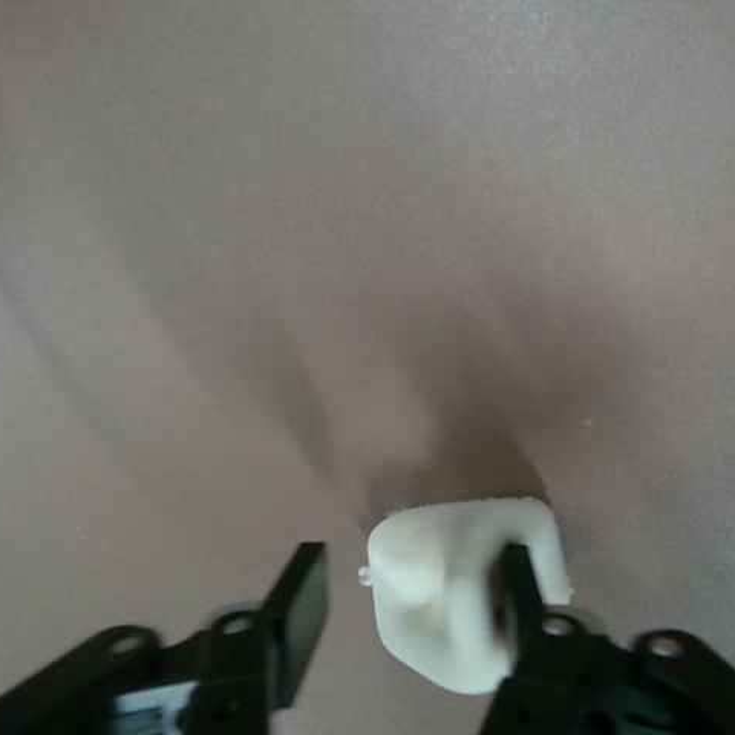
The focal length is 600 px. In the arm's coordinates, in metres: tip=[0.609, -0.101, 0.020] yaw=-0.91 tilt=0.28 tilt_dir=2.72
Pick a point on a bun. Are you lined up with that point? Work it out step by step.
Bun: at (460, 588)
Going straight down, the gripper lands at: (411, 598)
Offset right in the image ≈ 0.016 m
Offset up in the image ≈ 0.013 m
Image right, in the arm's axes = (cos(yaw), sin(yaw)) = (cos(-0.91), sin(-0.91)) = (0.614, -0.790)
Image up, in the arm's axes = (-sin(yaw), cos(yaw)) = (0.790, 0.614)
Move = offset right · image right + offset up · image up = 0.016 · (0.614, -0.790) + 0.013 · (0.790, 0.614) = (0.020, -0.005) m
New position = tip + move = (0.609, -0.101) + (0.020, -0.005) = (0.629, -0.106) m
Length of the move = √(0.020² + (-0.005)²) = 0.021 m
Lined up (within 0.02 m)? 0.021 ≥ 0.02, so no
